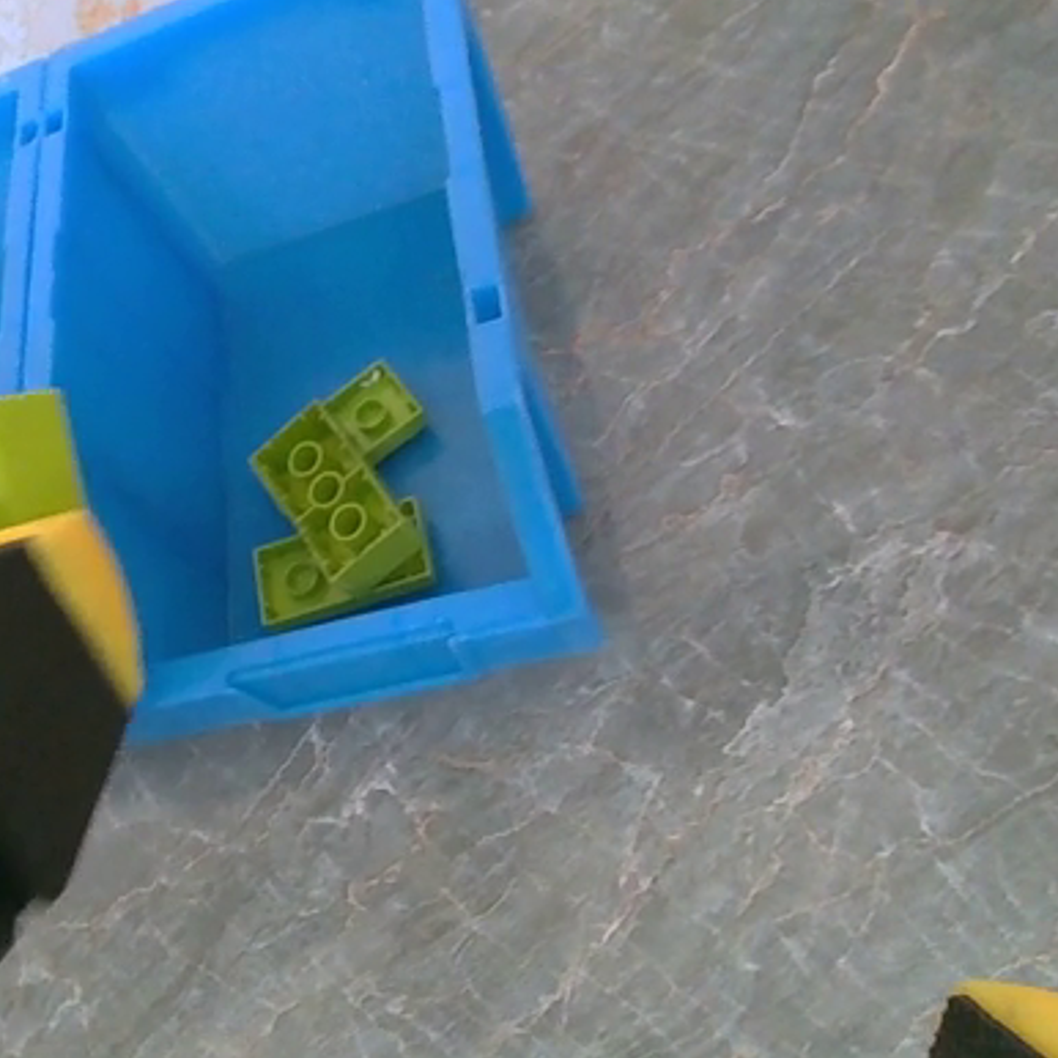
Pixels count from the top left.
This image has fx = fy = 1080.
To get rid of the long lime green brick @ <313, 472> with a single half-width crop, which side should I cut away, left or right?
left
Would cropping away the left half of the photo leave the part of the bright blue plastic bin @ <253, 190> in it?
no
